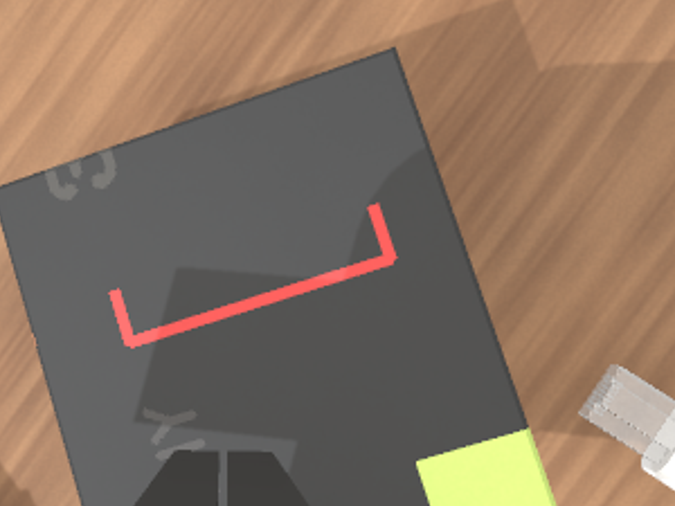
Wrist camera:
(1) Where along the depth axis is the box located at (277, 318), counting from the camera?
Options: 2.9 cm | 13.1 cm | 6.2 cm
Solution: 13.1 cm
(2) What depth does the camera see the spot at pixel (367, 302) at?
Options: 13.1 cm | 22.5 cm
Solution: 13.1 cm
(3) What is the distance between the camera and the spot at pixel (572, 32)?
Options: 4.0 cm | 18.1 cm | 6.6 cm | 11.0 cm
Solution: 18.1 cm
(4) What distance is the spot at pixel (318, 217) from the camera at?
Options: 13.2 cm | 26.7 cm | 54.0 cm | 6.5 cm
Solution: 13.2 cm
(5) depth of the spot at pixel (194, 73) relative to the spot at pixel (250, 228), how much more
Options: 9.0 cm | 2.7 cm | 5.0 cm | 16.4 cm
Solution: 5.0 cm
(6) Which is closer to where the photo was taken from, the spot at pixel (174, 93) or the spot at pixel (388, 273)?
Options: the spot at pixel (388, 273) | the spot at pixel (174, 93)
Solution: the spot at pixel (388, 273)
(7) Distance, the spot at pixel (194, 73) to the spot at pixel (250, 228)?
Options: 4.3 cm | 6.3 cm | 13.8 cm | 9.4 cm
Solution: 6.3 cm
